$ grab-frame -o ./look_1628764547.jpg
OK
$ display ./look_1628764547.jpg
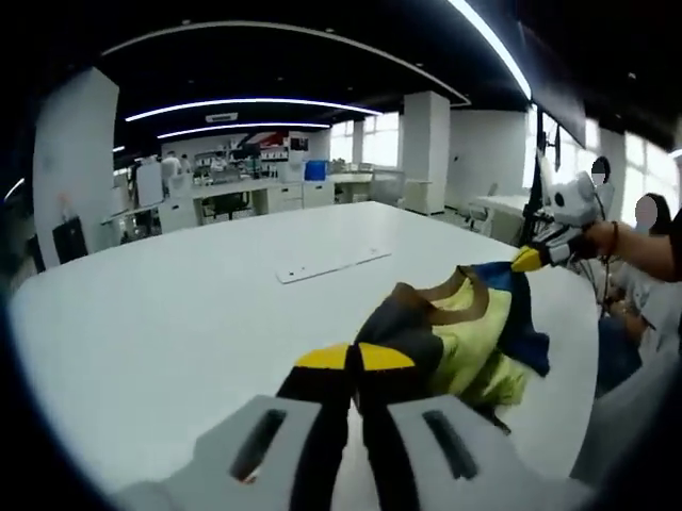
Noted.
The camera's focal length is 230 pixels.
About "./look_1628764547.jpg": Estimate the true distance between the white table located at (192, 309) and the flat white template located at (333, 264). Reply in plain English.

It's about 33 cm.

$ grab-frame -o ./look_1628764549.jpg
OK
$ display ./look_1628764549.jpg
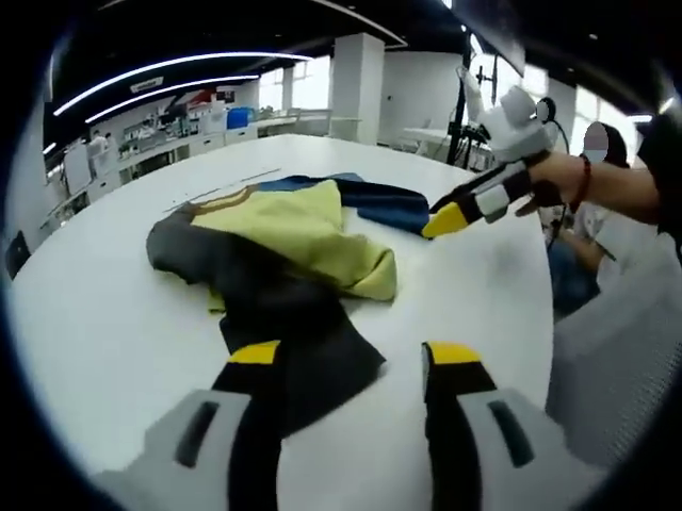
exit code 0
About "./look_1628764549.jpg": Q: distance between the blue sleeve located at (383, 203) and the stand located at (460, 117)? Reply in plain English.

About 75 cm, straight-line.

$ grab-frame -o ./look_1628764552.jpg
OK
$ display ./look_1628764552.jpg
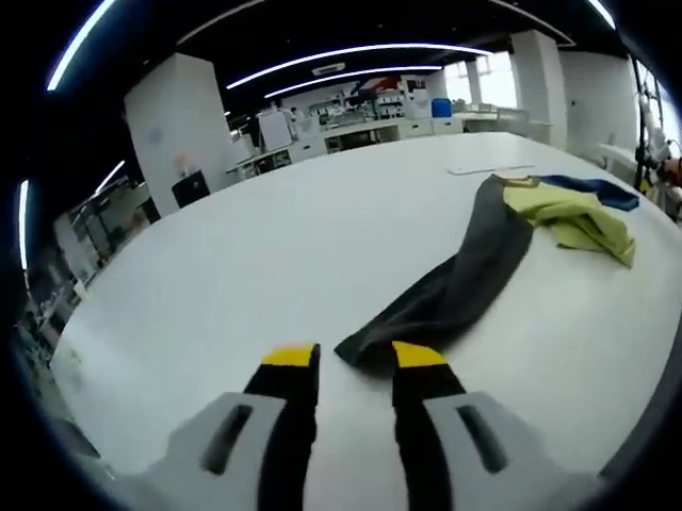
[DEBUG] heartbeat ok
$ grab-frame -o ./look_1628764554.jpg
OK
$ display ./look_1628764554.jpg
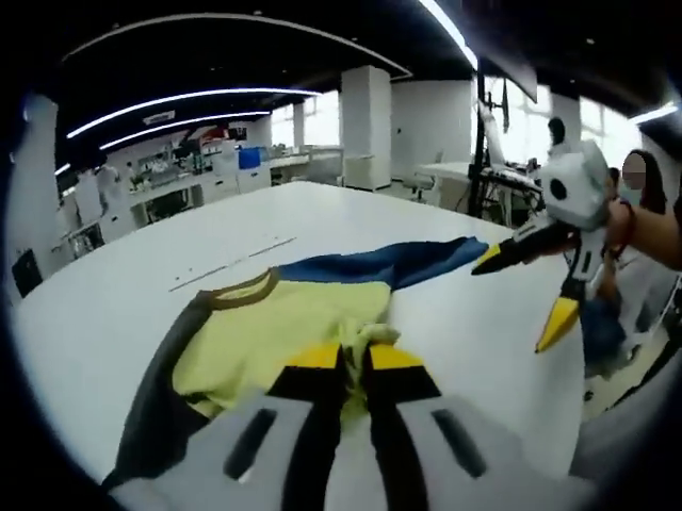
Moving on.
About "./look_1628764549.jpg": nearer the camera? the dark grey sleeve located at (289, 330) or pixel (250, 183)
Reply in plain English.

the dark grey sleeve located at (289, 330)

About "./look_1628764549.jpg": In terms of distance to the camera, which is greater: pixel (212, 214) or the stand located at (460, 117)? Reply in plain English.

The stand located at (460, 117), I'd say.

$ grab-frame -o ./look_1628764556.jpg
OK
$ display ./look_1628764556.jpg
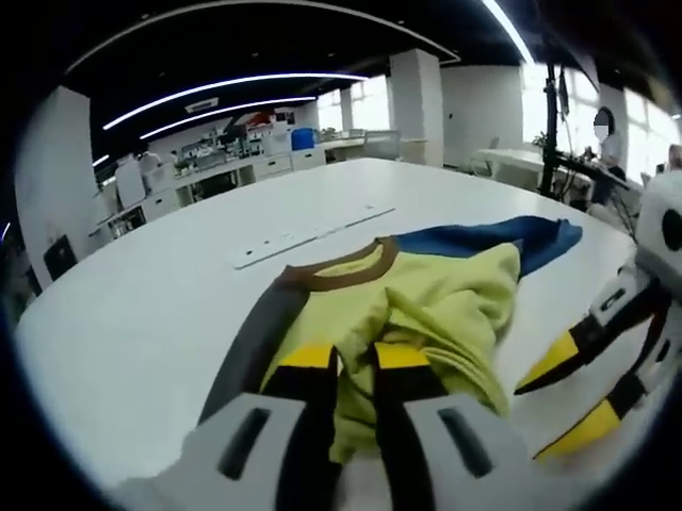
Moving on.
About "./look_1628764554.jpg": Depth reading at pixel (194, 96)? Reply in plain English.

It's roughly 318 cm from the lens.

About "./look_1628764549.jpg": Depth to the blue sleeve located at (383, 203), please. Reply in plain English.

It's 31 cm away.

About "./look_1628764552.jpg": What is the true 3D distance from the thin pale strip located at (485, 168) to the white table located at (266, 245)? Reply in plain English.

Roughly 55 cm in a straight line.

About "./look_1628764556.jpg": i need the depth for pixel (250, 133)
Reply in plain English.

Somewhere near 502 cm.

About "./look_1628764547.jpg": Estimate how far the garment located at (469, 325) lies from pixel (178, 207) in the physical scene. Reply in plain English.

Around 233 cm.

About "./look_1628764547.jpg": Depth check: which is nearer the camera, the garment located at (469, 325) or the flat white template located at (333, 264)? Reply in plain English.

The garment is the nearer one.

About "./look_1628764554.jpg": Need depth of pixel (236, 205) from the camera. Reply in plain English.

The camera is 76 cm from pixel (236, 205).

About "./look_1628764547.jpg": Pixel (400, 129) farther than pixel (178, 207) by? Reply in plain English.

Around 352 cm, I think.

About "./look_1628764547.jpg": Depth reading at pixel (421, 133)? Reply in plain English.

402 cm.

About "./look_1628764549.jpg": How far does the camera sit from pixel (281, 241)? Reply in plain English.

16 cm.

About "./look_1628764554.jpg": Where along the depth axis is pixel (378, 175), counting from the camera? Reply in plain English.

It's 442 cm away.

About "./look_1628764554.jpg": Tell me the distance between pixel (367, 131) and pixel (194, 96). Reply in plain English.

roughly 405 cm

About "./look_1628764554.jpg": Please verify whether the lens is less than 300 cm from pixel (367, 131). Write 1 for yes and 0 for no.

0

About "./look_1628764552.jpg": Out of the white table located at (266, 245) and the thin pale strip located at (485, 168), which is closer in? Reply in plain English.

The white table sits closer.

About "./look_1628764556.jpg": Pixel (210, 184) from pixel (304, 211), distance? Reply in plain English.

Best guess: 286 cm.

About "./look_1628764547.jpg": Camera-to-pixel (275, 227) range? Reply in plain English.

Somewhere near 80 cm.

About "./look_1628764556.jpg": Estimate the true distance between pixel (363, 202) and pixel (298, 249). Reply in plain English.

Close to 20 cm.

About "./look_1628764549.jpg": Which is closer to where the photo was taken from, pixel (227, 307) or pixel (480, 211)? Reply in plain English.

Pixel (227, 307) is the nearer one.

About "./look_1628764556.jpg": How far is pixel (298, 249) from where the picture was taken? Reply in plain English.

About 31 cm.

